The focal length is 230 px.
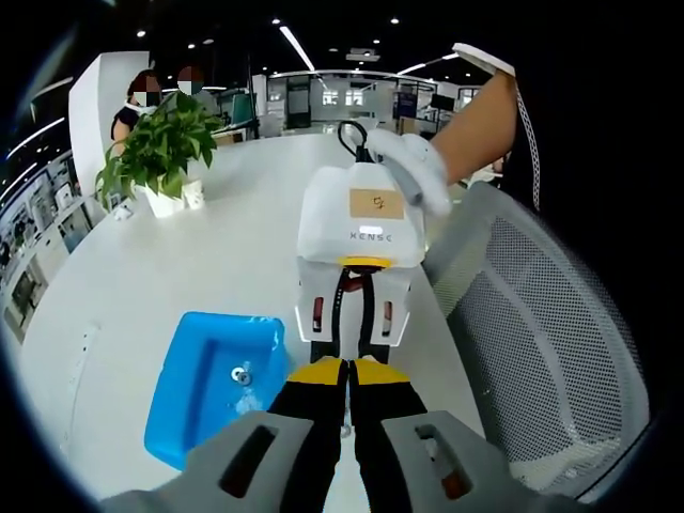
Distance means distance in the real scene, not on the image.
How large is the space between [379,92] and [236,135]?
4011 mm

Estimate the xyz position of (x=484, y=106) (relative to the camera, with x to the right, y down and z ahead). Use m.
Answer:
(0.190, -0.205, 0.211)

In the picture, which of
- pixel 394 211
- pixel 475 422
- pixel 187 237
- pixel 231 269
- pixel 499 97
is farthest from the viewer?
pixel 187 237

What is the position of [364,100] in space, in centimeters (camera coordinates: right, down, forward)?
(48.0, -383.9, 458.3)

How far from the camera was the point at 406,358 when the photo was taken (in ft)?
0.738

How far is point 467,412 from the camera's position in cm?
16.7

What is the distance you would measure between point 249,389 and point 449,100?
5347 millimetres

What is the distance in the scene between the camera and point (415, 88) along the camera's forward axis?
4299 millimetres

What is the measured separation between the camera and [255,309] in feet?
0.893

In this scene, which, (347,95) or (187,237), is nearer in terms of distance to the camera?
(187,237)

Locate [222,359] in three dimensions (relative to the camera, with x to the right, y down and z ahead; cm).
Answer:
(-13.9, 11.6, 20.8)

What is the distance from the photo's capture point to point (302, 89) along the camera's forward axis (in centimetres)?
439.5

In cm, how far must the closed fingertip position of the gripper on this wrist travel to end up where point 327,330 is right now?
4.7

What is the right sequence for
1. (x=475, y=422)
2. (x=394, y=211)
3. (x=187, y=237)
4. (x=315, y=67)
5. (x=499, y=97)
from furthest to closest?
(x=315, y=67) > (x=187, y=237) > (x=499, y=97) > (x=475, y=422) > (x=394, y=211)

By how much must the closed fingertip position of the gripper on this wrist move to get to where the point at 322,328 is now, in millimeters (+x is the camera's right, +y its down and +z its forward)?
(-21, -6, 44)

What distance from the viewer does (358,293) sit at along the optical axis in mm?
300

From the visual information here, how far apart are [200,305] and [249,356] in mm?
121

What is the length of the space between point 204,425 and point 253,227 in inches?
14.52

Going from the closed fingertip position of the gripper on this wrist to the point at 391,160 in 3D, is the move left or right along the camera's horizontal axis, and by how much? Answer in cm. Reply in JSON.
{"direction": "right", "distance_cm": 2.2}

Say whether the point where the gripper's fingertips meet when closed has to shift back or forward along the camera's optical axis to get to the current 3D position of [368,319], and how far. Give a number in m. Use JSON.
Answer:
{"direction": "forward", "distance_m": 0.045}

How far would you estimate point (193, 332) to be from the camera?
197 millimetres

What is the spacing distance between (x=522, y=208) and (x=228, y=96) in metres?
6.025

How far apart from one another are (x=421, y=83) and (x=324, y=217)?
6.289 m

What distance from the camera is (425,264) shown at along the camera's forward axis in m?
0.357

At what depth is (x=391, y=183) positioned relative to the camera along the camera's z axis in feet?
0.360

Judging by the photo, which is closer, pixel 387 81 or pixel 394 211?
pixel 394 211

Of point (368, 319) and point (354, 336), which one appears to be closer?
point (368, 319)
